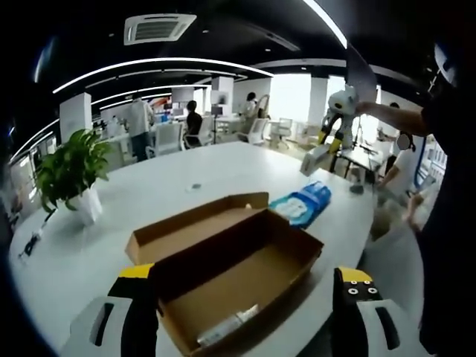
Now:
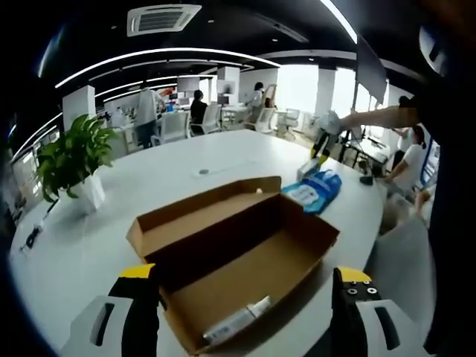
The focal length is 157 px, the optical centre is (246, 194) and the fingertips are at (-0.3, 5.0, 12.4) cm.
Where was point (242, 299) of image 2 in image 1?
[232, 308]
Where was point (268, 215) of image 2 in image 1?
[256, 229]
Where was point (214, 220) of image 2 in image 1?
[206, 235]
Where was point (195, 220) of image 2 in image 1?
[189, 234]
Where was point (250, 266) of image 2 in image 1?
[240, 277]
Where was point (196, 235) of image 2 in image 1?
[190, 249]
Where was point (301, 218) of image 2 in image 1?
[288, 231]
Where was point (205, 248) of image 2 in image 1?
[198, 261]
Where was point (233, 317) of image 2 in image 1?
[224, 324]
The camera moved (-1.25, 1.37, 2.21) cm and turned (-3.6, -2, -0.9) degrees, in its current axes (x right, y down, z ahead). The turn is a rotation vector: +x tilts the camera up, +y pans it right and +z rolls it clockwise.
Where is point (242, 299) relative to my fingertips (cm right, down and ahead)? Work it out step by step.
Match in image 1: (232, 308)
Lens distortion: too large to triangulate
Depth by eye: about 22.2 cm
Right of the camera: about -0.7 cm
Down from the camera: about 17.6 cm
From the fingertips = (right, down, depth) - fingertips = (-0.7, 17.6, 22.2) - (-0.3, 5.0, 12.4) = (-0.4, 12.6, 9.8) cm
Would the fingertips close on that exact spot? no
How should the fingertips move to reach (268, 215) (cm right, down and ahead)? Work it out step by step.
Match in image 1: (256, 229)
Lens distortion: small
Corrected for the turn = (256, 229) rotated by (3.6, 2, 0.9) degrees = (261, 219)
Parallax in x = 261 - 268 = -7 px, too small to triangulate
Depth by eye: about 33.2 cm
Right of the camera = (x - centre x) * depth / focal length = (268 - 246) * 33.2 / 157 = 4.7 cm
Down from the camera = (y - centre y) * depth / focal length = (215 - 194) * 33.2 / 157 = 4.4 cm
From the fingertips = (right, down, depth) - fingertips = (4.7, 4.4, 33.2) - (-0.3, 5.0, 12.4) = (5.0, -0.6, 20.8) cm
Would the fingertips close on that exact spot? no
